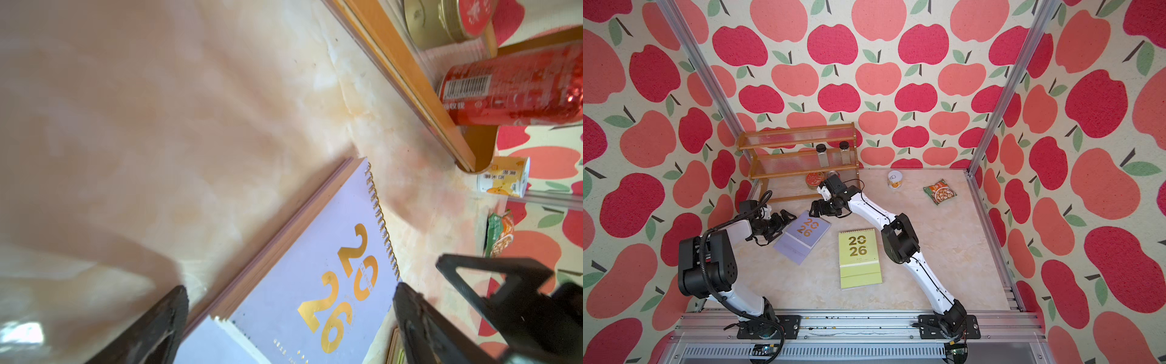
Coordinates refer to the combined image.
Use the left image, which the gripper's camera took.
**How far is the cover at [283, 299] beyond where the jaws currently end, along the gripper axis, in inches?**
0.6 inches

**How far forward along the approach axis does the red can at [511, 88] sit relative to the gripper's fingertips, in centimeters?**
14.0 centimeters

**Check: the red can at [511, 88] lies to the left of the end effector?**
No

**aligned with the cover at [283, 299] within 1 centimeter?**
No

